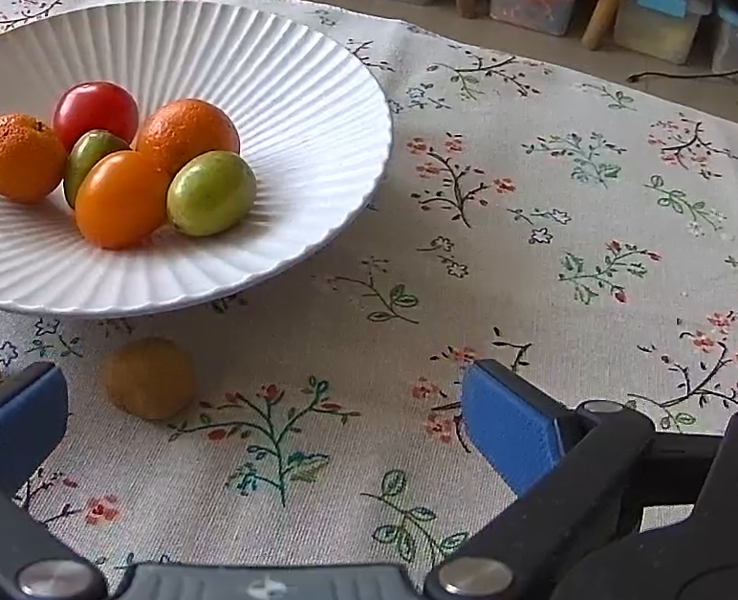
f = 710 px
<question>What's the camera's distance to the surface at <109, 494> (centimeters)?</question>
<answer>19.6 cm</answer>
<question>What's the camera's distance to the surface at <216, 342> (centimeters)?</question>
<answer>23.7 cm</answer>
<question>What's the camera's distance to the surface at <668, 325> (centimeters)?</question>
<answer>26.5 cm</answer>
<question>What's the camera's distance to the surface at <239, 545> (centimeters)?</question>
<answer>18.9 cm</answer>
<question>What's the camera's distance to the surface at <247, 442> (centimeters)?</question>
<answer>21.2 cm</answer>
<question>What's the camera's distance to the surface at <508, 113> (centimeters)?</question>
<answer>35.5 cm</answer>
<question>Along the viewing direction, how far away is the surface at <398, 160> (centimeters)?</question>
<answer>31.8 cm</answer>
